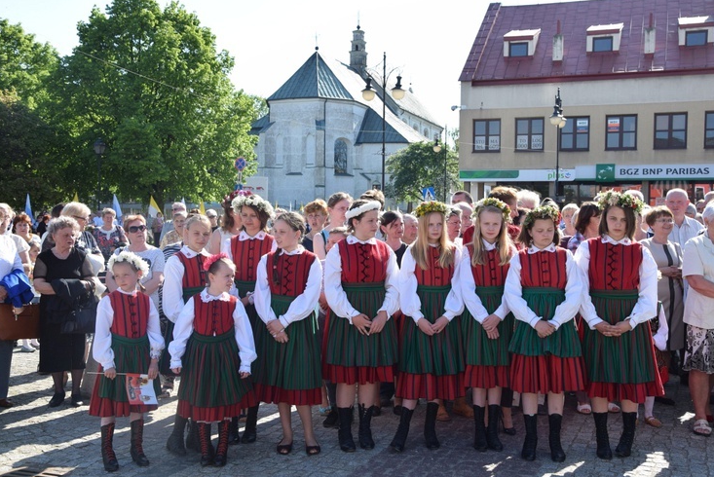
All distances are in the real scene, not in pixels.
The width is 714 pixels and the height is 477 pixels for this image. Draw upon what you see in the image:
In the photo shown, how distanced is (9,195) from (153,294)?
31.9 meters

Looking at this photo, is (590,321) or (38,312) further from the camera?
(38,312)

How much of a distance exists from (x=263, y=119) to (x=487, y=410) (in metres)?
63.0

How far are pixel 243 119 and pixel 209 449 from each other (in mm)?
35521

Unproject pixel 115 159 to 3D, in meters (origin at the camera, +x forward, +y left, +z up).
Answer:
(33.48, 11.62, 3.82)

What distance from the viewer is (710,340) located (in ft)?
21.1

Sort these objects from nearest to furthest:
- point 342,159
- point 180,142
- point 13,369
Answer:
1. point 13,369
2. point 180,142
3. point 342,159

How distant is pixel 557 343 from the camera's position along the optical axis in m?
5.66

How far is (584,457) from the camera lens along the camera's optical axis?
5.75 metres

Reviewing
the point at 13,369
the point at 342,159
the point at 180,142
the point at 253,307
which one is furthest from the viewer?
the point at 342,159

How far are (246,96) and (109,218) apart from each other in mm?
31217

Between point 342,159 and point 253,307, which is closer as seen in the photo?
point 253,307

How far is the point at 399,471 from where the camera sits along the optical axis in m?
5.39

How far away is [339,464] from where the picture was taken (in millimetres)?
5561

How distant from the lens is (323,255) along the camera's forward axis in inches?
288

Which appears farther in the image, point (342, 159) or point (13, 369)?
point (342, 159)

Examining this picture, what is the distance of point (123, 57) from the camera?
34576 millimetres

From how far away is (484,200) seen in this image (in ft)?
19.9

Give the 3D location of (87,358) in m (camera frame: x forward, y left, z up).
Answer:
(8.31, 3.22, -1.44)

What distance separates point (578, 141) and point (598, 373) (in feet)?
94.2

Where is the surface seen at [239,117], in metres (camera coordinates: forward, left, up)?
(39.43, 6.68, 6.87)

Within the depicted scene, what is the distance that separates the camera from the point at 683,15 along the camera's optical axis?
1314 inches

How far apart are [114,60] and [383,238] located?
99.2 feet
